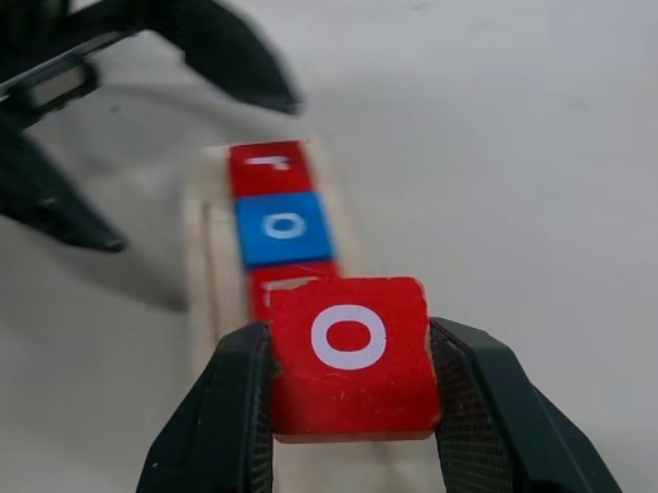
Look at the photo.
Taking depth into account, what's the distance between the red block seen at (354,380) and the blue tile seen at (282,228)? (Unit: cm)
9.6cm
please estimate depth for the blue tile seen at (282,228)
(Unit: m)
0.175m
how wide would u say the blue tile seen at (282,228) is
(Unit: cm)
3.1cm
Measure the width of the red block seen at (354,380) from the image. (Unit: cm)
2.8cm
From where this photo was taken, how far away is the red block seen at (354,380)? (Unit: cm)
8.8cm
